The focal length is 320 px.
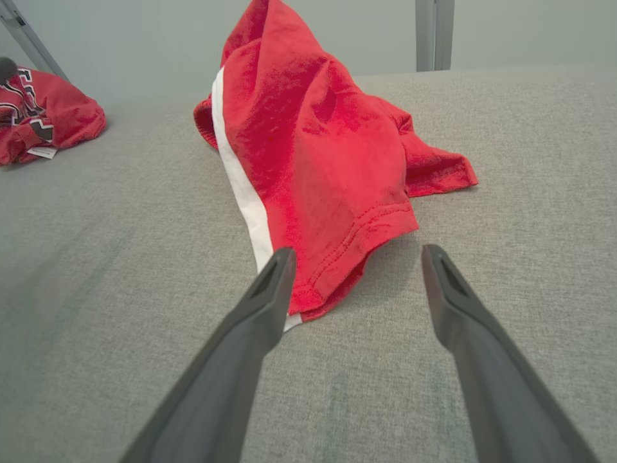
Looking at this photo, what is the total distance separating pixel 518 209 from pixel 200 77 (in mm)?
789

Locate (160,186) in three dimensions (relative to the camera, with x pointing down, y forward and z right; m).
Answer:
(-0.039, 0.288, -0.126)

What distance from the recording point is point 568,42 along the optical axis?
50.1 centimetres

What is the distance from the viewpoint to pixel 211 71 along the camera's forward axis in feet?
2.488

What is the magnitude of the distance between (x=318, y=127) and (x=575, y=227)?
0.530ft

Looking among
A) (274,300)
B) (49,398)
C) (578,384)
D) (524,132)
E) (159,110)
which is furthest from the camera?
(159,110)

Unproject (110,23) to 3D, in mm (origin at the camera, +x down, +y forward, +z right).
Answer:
(-463, 735, -440)

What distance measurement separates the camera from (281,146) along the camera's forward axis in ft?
0.689

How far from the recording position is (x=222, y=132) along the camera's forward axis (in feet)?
0.714

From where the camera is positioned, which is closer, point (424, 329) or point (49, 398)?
point (424, 329)

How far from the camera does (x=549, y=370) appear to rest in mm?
128

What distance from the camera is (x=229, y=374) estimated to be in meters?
0.068

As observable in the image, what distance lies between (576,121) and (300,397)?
0.929 feet

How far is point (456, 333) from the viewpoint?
0.077 meters

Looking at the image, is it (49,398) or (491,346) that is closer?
(491,346)

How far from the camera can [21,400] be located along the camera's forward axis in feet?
0.640

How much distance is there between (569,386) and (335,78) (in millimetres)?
196

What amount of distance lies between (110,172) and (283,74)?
0.230m

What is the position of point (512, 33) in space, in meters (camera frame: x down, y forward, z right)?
(-0.361, 0.522, 0.370)

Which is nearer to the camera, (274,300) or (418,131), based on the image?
(274,300)

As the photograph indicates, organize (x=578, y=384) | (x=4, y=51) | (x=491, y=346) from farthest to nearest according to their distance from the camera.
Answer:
1. (x=4, y=51)
2. (x=578, y=384)
3. (x=491, y=346)

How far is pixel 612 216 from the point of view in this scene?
0.164 metres

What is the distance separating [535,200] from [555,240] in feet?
0.104
